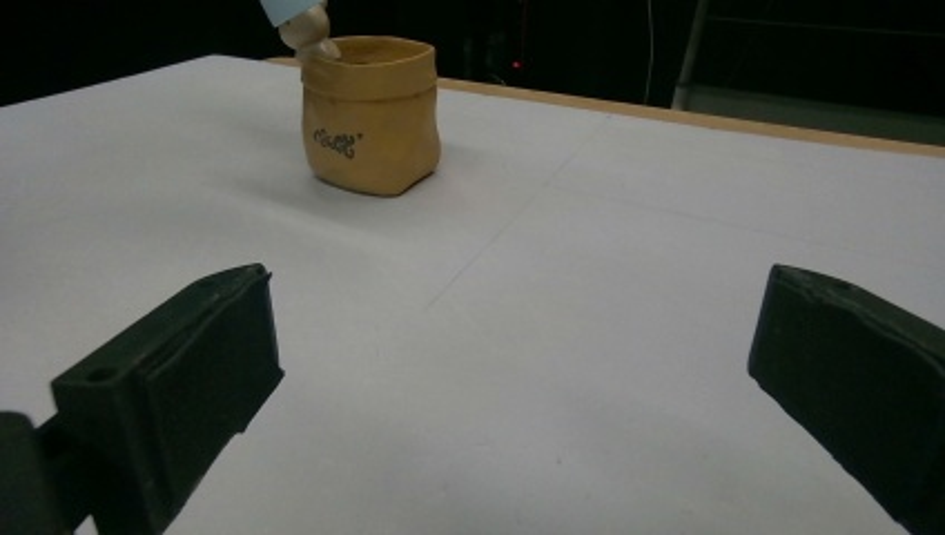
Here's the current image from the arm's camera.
1. Edge to edge, how wide is the tan pot in cm? Digits only.
7.6
2. From the camera, how far is the tan pot in cm? Digits only.
26.0
